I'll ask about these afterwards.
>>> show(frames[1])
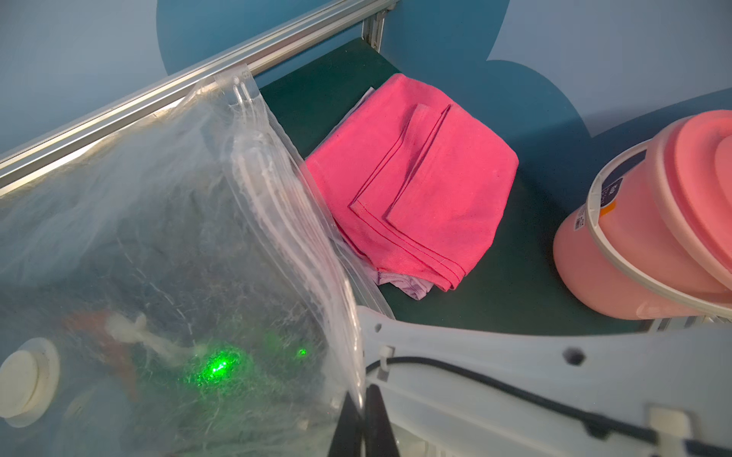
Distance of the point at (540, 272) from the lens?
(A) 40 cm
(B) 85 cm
A

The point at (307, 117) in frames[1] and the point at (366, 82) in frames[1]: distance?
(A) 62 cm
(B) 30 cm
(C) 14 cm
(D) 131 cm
C

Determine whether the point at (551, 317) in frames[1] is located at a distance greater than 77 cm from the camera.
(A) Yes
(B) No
B

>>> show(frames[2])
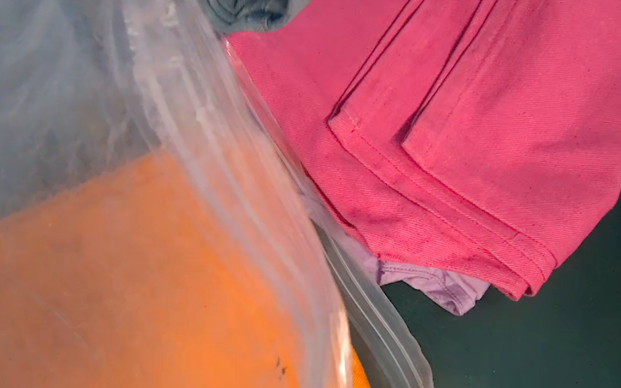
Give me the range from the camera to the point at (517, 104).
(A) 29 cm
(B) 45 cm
A

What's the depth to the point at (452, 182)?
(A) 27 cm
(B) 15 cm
A

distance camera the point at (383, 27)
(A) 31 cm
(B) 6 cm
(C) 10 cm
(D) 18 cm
A

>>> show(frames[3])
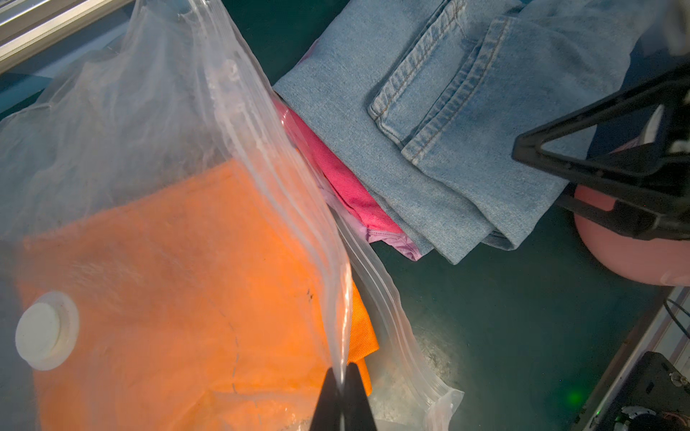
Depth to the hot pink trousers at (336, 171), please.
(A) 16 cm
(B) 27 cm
B

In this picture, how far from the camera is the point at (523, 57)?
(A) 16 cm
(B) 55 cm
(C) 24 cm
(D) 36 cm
C

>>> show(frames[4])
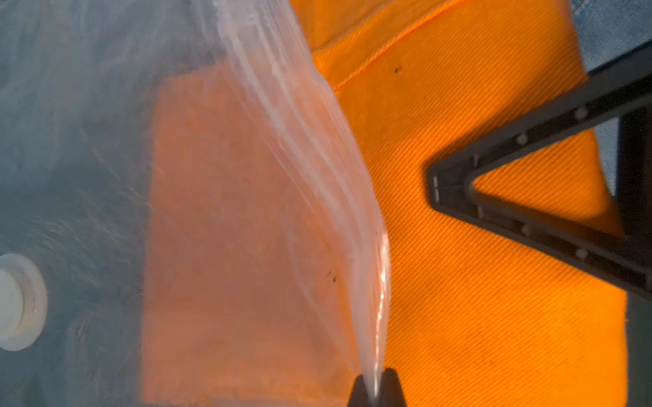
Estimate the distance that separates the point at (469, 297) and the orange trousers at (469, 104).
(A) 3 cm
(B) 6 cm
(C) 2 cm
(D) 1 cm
B

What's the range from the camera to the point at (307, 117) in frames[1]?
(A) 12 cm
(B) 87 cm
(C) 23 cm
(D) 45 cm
D

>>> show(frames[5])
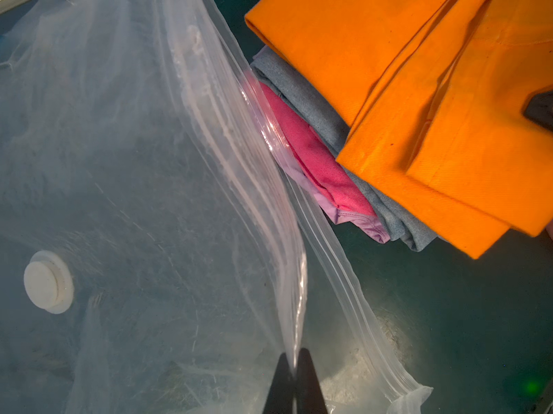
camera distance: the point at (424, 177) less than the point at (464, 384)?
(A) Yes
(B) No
A

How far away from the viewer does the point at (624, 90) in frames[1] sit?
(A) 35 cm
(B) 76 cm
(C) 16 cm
A

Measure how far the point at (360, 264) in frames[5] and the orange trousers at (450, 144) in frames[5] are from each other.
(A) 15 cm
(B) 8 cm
A

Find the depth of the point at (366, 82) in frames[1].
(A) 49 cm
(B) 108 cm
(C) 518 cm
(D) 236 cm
A

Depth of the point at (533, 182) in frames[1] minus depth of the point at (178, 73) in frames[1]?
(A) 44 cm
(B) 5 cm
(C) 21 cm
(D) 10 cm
D

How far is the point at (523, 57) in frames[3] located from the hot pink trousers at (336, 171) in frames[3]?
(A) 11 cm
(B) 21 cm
B

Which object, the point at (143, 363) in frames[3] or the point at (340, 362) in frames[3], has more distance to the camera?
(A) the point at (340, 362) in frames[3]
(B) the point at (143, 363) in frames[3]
B

